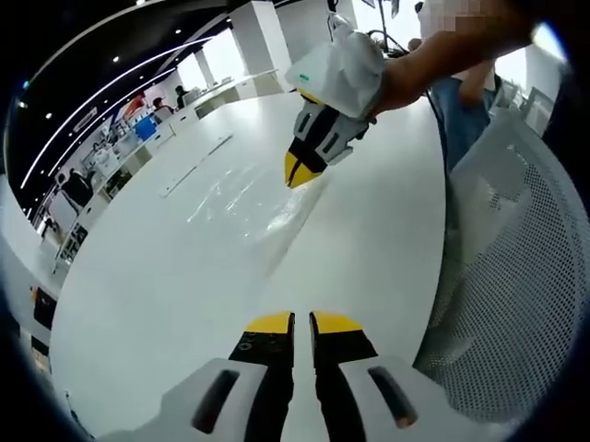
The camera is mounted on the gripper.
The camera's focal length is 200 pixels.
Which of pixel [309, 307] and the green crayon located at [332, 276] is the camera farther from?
No green crayon in view

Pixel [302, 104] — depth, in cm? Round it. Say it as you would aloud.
Sixty-two centimetres

